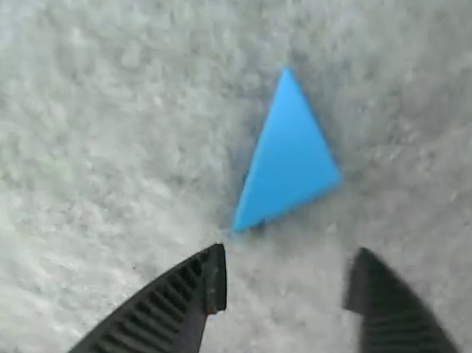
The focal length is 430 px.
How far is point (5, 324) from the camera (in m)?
0.143
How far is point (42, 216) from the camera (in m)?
0.131
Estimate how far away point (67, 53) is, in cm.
11.6
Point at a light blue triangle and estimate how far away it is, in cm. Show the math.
Location: (288, 157)
Opposite edges: (256, 148), (341, 175)
Apparent size = sqrt((341 - 256)^2 + (175 - 148)^2) = 89 px
Real size ≈ 2.4 cm
Depth = focal length * real size / apparent size = 430 * 2.4 / 89 = 11.6 cm
